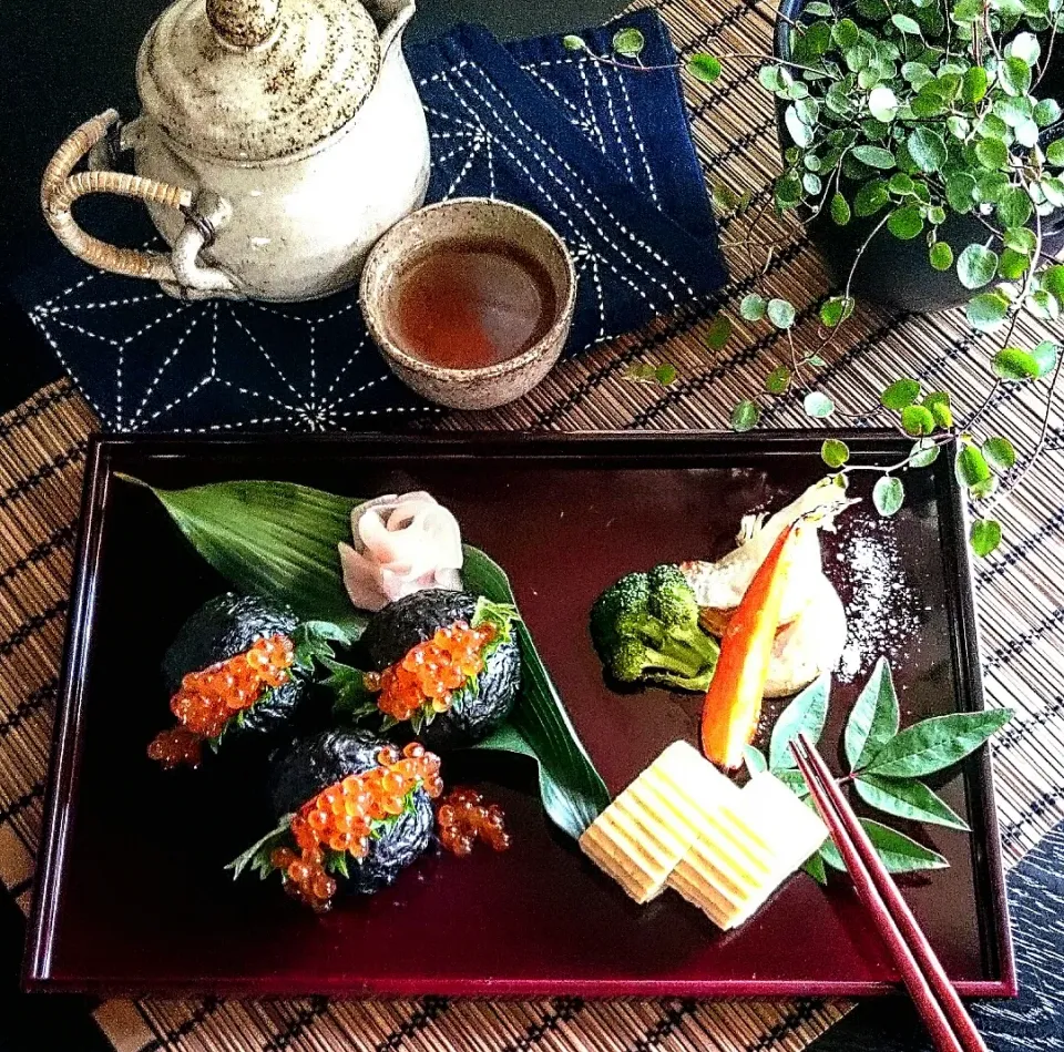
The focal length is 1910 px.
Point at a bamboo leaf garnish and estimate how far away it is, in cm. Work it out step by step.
Pixel: (315, 589)
Edge pixels: (122, 476), (607, 795)
Apparent size = sqrt((607 - 122)**2 + (795 - 476)**2) = 581 px
True size ~ 21.8 cm
Distance = focal length * true size / apparent size = 1910 * 21.8 / 581 = 71.7 cm
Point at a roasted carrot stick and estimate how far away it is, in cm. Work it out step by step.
Pixel: (744, 663)
Edge pixels: (717, 765), (790, 526)
Apparent size = sqrt((790 - 717)**2 + (765 - 526)**2) = 250 px
True size ~ 9.0 cm
Distance = focal length * true size / apparent size = 1910 * 9.0 / 250 = 68.8 cm
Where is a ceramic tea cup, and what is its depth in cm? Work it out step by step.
Pixel: (468, 233)
Edge pixels: (452, 200), (488, 408)
Apparent size = sqrt((488 - 452)**2 + (408 - 200)**2) = 211 px
True size ~ 8.1 cm
Distance = focal length * true size / apparent size = 1910 * 8.1 / 211 = 73.3 cm
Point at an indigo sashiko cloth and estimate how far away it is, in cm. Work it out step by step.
Pixel: (480, 150)
Edge pixels: (87, 394), (685, 128)
Apparent size = sqrt((685 - 87)**2 + (394 - 128)**2) = 654 px
True size ~ 26.7 cm
Distance = focal length * true size / apparent size = 1910 * 26.7 / 654 = 78.0 cm
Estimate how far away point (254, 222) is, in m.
0.691
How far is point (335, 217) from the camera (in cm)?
70.2
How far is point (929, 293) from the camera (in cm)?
73.3
